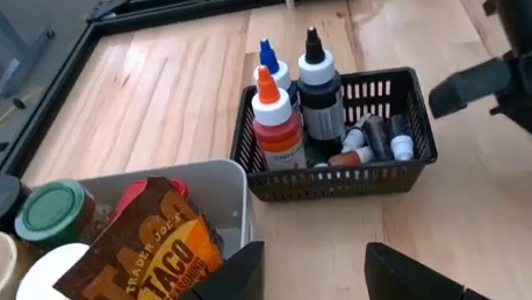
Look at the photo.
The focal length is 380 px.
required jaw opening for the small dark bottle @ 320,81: 3.1 cm.
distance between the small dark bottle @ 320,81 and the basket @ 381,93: 7.8 cm.
